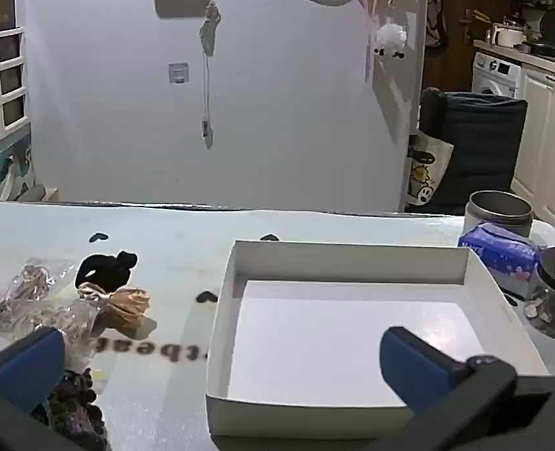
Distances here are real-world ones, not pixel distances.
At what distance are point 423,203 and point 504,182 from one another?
314 mm

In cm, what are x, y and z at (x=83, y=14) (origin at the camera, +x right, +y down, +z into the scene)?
(-54.8, -60.9, 122.7)

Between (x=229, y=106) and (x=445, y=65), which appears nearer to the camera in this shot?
(x=229, y=106)

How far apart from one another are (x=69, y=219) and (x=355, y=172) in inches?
36.17

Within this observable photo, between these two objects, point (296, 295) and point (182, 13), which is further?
point (182, 13)

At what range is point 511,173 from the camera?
1.539 meters

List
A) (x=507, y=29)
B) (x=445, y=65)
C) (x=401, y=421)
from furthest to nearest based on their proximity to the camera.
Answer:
(x=445, y=65) → (x=507, y=29) → (x=401, y=421)

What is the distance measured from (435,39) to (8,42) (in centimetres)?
298.4

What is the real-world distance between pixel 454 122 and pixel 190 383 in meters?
1.260

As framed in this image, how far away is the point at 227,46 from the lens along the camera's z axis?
1290mm

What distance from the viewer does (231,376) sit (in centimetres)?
47.5

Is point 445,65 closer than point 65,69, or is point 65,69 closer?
point 65,69

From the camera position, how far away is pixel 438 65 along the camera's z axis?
3.345 meters

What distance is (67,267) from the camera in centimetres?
63.8

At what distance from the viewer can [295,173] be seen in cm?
145.4

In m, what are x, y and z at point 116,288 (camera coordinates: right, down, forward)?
(-0.190, 0.076, 0.551)

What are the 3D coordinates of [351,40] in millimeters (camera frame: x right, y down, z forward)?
(214, -513, 1281)

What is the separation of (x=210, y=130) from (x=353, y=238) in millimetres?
774

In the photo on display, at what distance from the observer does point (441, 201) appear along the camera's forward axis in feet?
5.079

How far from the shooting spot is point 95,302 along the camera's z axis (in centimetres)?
51.8

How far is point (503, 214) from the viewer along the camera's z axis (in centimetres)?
75.4

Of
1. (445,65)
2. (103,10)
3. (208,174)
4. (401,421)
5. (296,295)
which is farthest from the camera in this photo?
(445,65)

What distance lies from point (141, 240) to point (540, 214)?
2.412m
